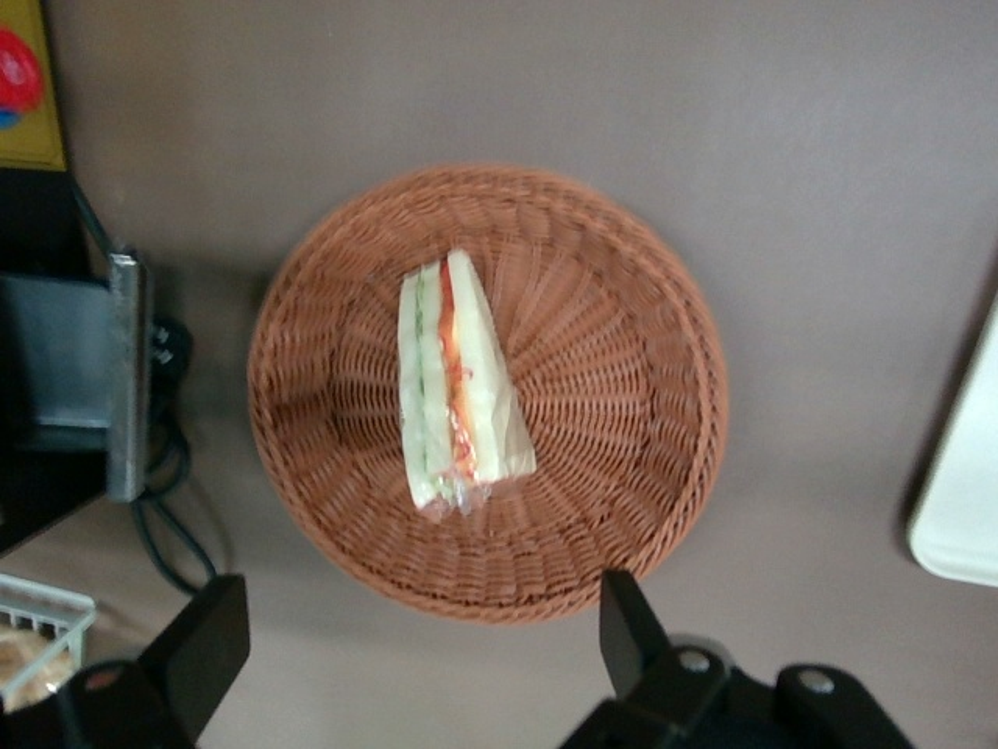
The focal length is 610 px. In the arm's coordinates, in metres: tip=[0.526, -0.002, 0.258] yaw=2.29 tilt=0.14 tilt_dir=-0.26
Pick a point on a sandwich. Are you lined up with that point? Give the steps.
Sandwich: pixel (454, 392)
Spot straight below the gripper: (525, 374)
Gap right in the picture ≈ -0.032 m
Gap up in the picture ≈ 0.009 m, ignoring height (the point only appears below the landing spot because of the viewpoint)
Picture right, in the arm's axes = (cos(yaw), sin(yaw)) = (cos(2.29), sin(2.29)) = (-0.659, 0.752)
Picture up, in the arm's axes = (-sin(yaw), cos(yaw)) = (-0.752, -0.659)
Move = gap right × picture right + gap up × picture up = -0.032 × (-0.659, 0.752) + 0.009 × (-0.752, -0.659) = (0.014, -0.030) m
Target = tip + move = (0.526, -0.002) + (0.014, -0.030) = (0.540, -0.032) m
Distance to move = √(0.014² + (-0.030)²) = 0.033 m
Lined up (within 0.02 m)? 0.033 ≥ 0.02, so no
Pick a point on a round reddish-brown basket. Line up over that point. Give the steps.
Round reddish-brown basket: pixel (655, 359)
Spot straight below the gripper: (525, 374)
Gap right in the picture ≈ 0.081 m
Gap up in the picture ≈ 0.011 m
Picture right, in the arm's axes = (cos(yaw), sin(yaw)) = (cos(2.29), sin(2.29)) = (-0.659, 0.752)
Picture up, in the arm's axes = (-sin(yaw), cos(yaw)) = (-0.752, -0.659)
Move = gap right × picture right + gap up × picture up = 0.081 × (-0.659, 0.752) + 0.011 × (-0.752, -0.659) = (-0.062, 0.054) m
Target = tip + move = (0.526, -0.002) + (-0.062, 0.054) = (0.464, 0.052) m
Distance to move = √((-0.062)² + 0.054²) = 0.082 m
Lined up before moving (within 0.02 m)? 0.082 ≥ 0.02, so no
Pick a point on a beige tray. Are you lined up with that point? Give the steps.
Beige tray: pixel (959, 500)
Spot straight below the gripper: (525, 374)
Gap right in the picture ≈ 0.289 m
Gap up in the picture ≈ -0.086 m
Picture right, in the arm's axes = (cos(yaw), sin(yaw)) = (cos(2.29), sin(2.29)) = (-0.659, 0.752)
Picture up, in the arm's axes = (-sin(yaw), cos(yaw)) = (-0.752, -0.659)
Move = gap right × picture right + gap up × picture up = 0.289 × (-0.659, 0.752) + (-0.086) × (-0.752, -0.659) = (-0.126, 0.274) m
Target = tip + move = (0.526, -0.002) + (-0.126, 0.274) = (0.400, 0.272) m
Distance to move = √((-0.126)² + 0.274²) = 0.302 m
Lined up (within 0.02 m)? 0.302 ≥ 0.02, so no
